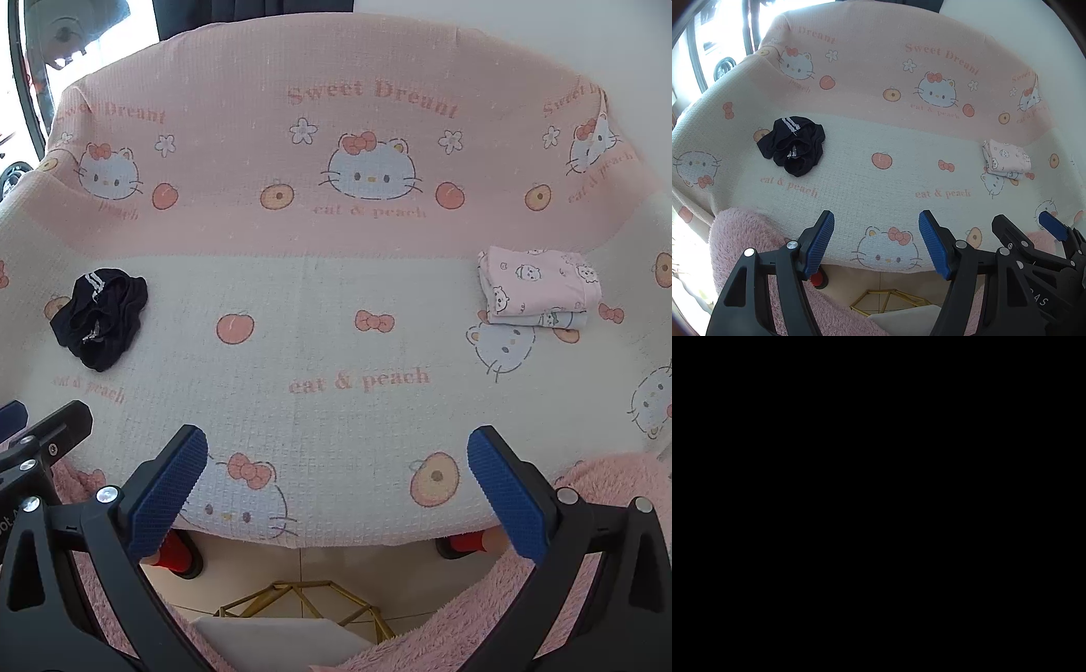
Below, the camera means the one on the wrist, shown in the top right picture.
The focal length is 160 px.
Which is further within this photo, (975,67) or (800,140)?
(975,67)

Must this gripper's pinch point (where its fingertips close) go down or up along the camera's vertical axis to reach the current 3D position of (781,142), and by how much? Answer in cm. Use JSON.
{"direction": "up", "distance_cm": 11.8}

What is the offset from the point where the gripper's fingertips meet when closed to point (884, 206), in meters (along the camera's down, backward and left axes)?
(0.040, -0.229, -0.016)

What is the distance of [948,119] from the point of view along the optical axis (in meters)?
0.593

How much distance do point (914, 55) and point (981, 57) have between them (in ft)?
1.053

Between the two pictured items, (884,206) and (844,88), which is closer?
(884,206)

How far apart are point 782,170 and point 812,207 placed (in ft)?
0.452

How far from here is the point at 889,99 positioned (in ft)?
1.968

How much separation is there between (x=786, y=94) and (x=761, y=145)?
256 millimetres

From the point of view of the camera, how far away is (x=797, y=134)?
384 millimetres

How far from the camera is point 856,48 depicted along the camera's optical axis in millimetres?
494

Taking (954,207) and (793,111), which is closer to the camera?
(954,207)

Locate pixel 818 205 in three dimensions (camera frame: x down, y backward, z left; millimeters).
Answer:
(72, -339, 133)

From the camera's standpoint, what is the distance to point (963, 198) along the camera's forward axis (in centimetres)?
39.2

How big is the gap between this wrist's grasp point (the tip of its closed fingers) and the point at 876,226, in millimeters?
215

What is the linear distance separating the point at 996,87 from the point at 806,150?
845mm

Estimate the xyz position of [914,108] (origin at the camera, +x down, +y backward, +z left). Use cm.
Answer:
(-25.4, -58.9, -14.8)

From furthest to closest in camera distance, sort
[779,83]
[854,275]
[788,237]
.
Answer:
[854,275], [779,83], [788,237]

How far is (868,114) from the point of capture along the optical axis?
0.538 metres

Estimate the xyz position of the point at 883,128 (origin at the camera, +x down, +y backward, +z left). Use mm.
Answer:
(-144, -504, -22)

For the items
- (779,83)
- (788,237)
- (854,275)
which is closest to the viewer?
(788,237)

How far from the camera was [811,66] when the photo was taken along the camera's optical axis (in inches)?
20.99

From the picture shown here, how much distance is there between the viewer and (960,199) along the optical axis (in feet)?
1.277

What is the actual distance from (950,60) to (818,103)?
574 millimetres

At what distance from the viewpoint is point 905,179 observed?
408 millimetres

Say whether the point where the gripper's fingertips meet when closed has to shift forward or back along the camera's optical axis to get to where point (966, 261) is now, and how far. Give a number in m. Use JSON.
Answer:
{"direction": "back", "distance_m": 0.071}

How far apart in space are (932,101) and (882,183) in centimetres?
46.9
